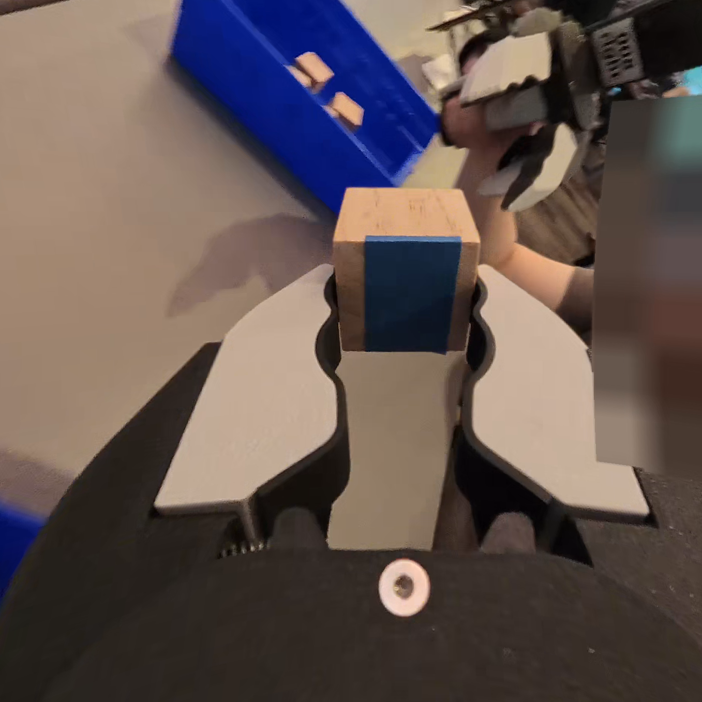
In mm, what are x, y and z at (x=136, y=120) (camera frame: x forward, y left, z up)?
(393, 196, 217)

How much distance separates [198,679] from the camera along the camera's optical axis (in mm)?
50

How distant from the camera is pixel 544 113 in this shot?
0.25 meters

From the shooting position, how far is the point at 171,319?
0.36 metres

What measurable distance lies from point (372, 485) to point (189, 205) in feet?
1.03

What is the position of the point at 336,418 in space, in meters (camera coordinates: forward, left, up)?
(0.079, 0.002, -0.011)

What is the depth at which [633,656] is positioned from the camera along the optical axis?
4.5cm

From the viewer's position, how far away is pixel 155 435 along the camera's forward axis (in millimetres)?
80

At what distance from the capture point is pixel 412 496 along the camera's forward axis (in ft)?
1.46

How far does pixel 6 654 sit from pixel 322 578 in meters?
0.04

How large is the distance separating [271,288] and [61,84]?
0.24 meters

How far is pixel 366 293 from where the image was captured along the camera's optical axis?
0.12m

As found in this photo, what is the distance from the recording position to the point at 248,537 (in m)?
0.07

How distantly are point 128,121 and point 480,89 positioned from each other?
13.33 inches

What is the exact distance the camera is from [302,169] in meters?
0.47

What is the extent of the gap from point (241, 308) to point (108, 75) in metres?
0.25

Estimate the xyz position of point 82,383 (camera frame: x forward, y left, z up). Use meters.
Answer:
(0.314, 0.176, -0.017)
